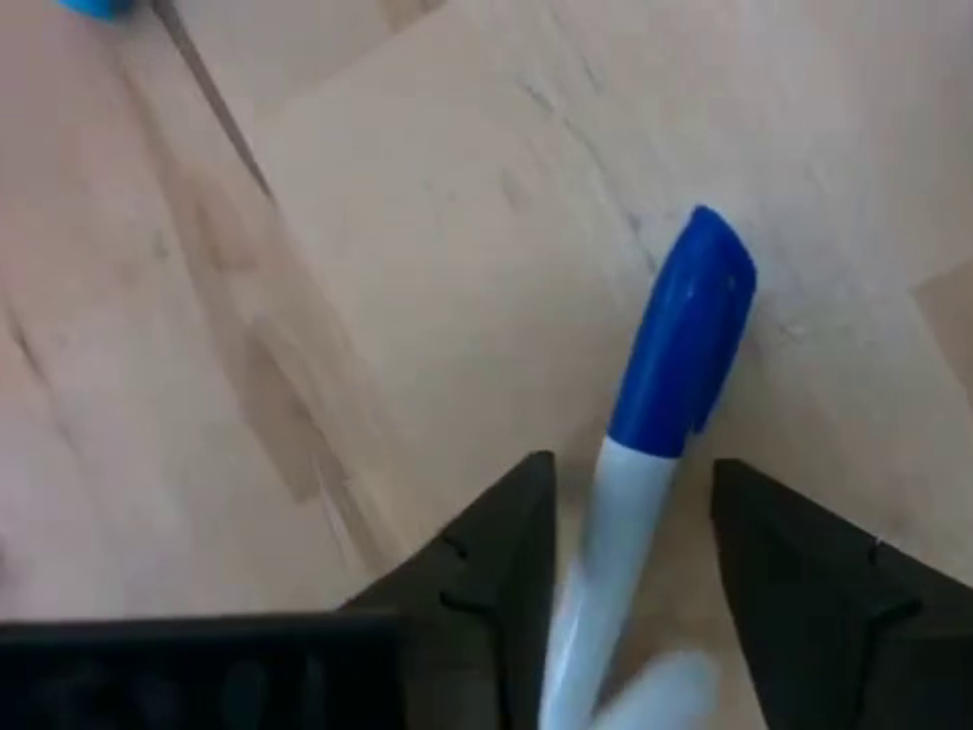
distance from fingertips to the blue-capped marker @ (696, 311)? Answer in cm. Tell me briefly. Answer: Approximately 3.2 cm.
